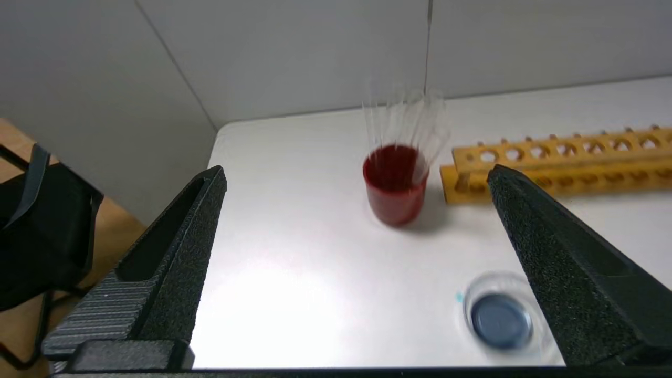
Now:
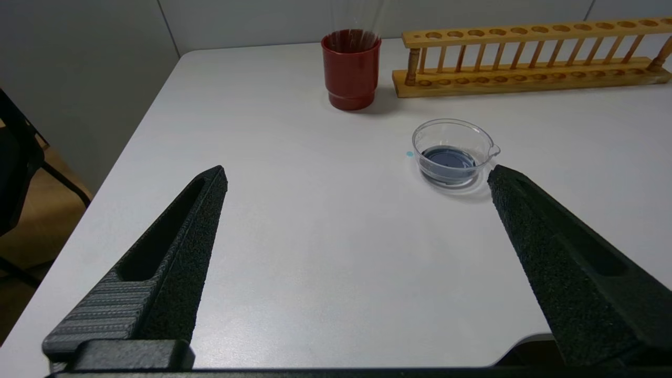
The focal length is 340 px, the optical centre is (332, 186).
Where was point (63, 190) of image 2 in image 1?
hidden
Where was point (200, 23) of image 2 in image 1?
[234, 98]
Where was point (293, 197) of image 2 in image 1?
[341, 354]
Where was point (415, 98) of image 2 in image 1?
[465, 207]
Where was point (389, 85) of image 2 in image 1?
[438, 186]
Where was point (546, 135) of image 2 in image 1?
hidden
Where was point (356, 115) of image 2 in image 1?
[400, 233]
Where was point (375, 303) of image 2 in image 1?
out of view
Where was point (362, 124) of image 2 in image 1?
[408, 247]
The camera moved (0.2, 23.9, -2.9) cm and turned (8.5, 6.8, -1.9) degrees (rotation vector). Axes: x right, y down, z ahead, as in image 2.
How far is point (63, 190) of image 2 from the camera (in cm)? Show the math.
Same point in image 1: hidden, so can't triangulate
Depth ≈ 165.9 cm
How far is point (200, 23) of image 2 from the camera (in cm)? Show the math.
Same point in image 1: (234, 98)
Lens distortion: small
Without the rotation = (234, 98) rotated by (-8.5, -6.8, 1.9) degrees = (194, 144)
Parallax in y = 144 − 23 = 121 px
Pixels from centre = 144 − 186 = -42 px
Depth = (focal length × move down − pixels from centre × move ahead) / parallax = (340 × 23.9 − (-42) × (-2.9)) / 121 = (8126 − 121.8) / 121 = 8004.2 / 121 = 66.2 cm
